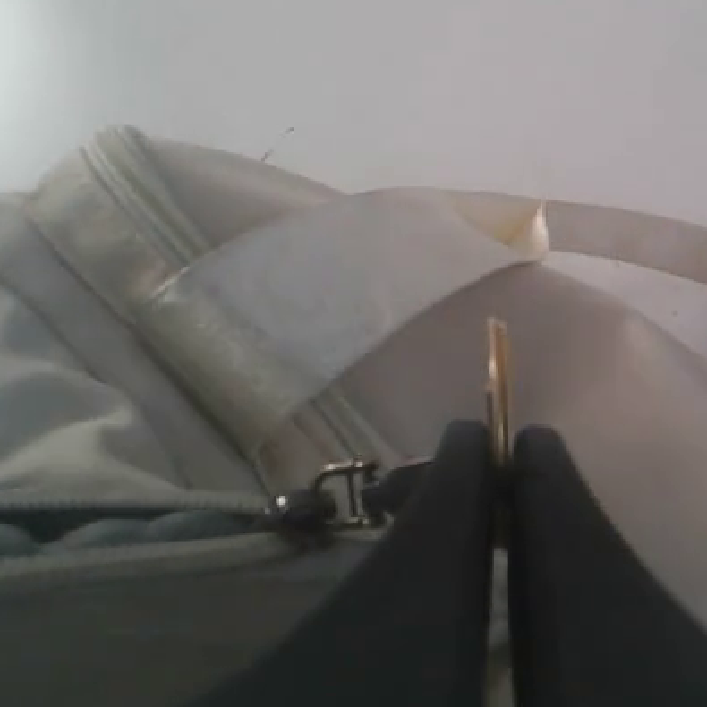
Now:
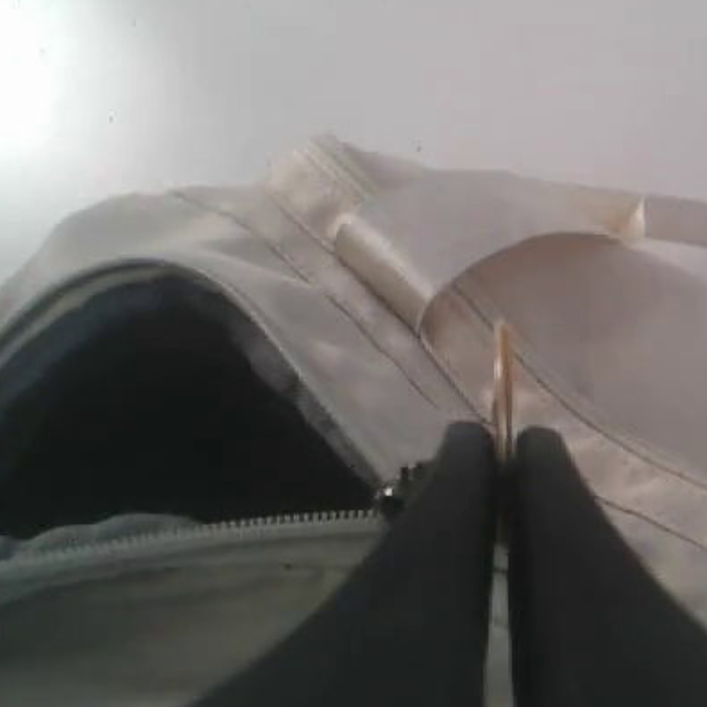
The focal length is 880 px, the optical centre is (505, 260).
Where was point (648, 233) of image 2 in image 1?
[554, 246]
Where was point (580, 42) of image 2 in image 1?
[485, 23]
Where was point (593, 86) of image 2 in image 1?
[495, 74]
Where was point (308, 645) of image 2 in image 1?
on the gripper
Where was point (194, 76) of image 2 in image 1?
[40, 33]
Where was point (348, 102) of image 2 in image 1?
[216, 74]
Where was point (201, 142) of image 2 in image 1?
[40, 109]
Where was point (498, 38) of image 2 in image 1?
[393, 13]
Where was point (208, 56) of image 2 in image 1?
[59, 12]
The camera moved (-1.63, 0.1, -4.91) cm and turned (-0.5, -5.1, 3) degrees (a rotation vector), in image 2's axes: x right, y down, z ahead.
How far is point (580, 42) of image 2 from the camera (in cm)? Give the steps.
In image 1: (485, 23)
Lens distortion: small
With the camera's turn undone = (485, 23) rotated by (0.5, 5.1, -3) degrees = (551, 14)
Parallax in x = 551 - 580 = -29 px
Pixels from centre = 551 - 505 = 46 px
Depth = (focal length × move right - pixels from centre × move ahead) / parallax = (880 × (-1.63) - 46 × (-4.91)) / (-29) = (-1434.4 - (-225.86)) / (-29) = -1208.54 / (-29) = 41.7 cm
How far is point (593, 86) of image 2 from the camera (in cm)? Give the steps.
In image 1: (495, 74)
Lens distortion: small
With the camera's turn undone = (495, 74) rotated by (0.5, 5.1, -3) degrees = (564, 64)
Parallax in x = 564 - 593 = -29 px
Pixels from centre = 564 - 505 = 59 px
Depth = (focal length × move right - pixels from centre × move ahead) / parallax = (880 × (-1.63) - 59 × (-4.91)) / (-29) = (-1434.4 - (-289.69)) / (-29) = -1144.71 / (-29) = 39.5 cm
